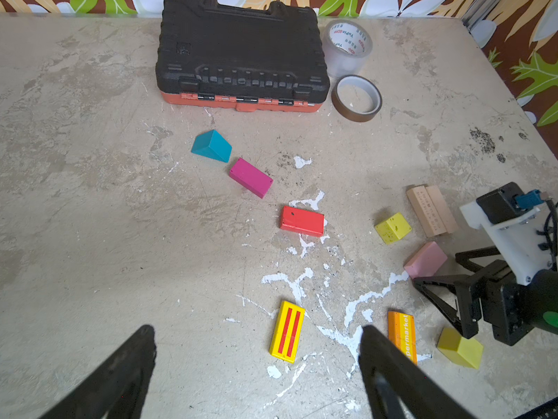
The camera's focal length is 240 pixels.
**In the direction the gripper is pointing, how far off is the striped brick @ column 286, row 332 in centimeters? Roughly is fine.**
12cm

**You're trying to reach the striped brick @ column 286, row 332. Move left or right?**
right

